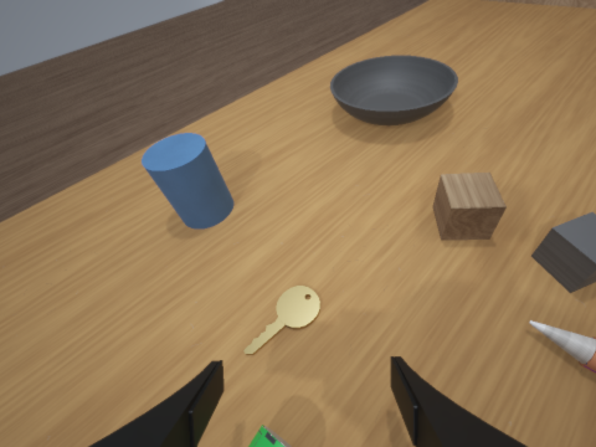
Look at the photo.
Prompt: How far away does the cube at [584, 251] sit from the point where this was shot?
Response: roughly 5.5 in

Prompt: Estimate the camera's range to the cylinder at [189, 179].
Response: roughly 8.1 in

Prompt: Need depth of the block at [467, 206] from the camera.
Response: roughly 6.6 in

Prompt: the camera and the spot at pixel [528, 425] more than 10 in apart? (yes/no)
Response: no

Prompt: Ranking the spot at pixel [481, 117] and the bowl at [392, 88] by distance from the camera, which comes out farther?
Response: the bowl at [392, 88]

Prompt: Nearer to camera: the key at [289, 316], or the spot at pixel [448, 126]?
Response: the key at [289, 316]

